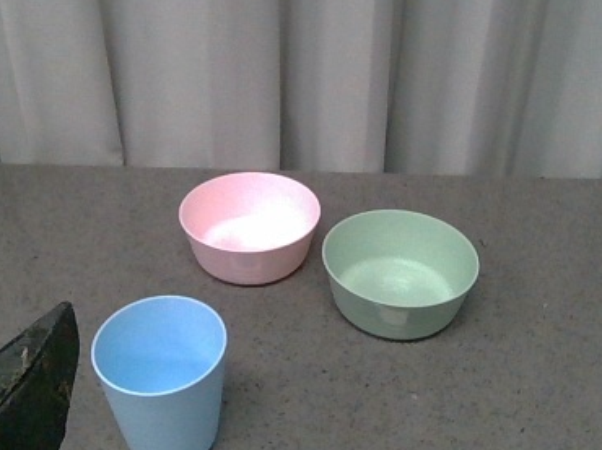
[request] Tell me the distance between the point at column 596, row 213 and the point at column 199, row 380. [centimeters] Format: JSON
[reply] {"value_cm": 46.2}
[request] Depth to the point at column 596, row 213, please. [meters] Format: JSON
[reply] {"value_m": 0.645}
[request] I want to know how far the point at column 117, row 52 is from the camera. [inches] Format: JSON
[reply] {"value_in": 25.1}
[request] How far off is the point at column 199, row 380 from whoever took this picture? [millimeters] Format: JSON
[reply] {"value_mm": 352}
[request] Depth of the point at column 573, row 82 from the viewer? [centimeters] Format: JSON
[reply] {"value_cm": 66.7}
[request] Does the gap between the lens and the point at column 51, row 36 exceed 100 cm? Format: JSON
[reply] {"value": false}
